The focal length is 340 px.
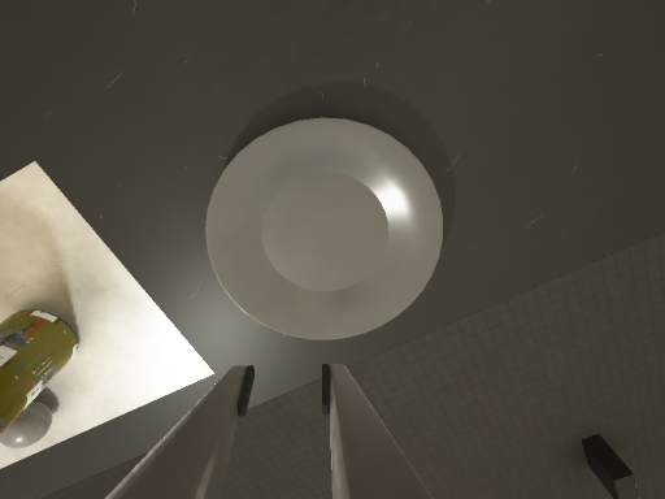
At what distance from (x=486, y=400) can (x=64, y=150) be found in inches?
69.68

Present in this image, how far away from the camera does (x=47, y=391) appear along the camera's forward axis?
0.364 meters

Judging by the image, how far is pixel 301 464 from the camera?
1676 millimetres

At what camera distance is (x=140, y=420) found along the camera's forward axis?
38.7 cm

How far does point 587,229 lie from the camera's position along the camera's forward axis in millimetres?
323

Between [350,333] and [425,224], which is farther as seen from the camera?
[350,333]

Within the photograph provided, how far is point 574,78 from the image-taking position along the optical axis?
27.0 centimetres

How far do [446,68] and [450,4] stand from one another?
41mm

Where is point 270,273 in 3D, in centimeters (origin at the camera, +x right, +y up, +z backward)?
(-5.7, -2.2, -31.6)

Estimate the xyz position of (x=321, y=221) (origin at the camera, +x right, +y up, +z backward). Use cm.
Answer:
(-1.0, 2.5, -30.1)

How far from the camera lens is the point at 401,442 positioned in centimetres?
165.2

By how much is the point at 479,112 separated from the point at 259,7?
184 mm

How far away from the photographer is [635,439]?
173.7cm

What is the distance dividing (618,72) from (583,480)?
7.806 feet

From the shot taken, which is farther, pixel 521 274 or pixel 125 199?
pixel 521 274

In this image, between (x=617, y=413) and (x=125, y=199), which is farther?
(x=617, y=413)

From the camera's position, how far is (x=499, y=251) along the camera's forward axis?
0.327m
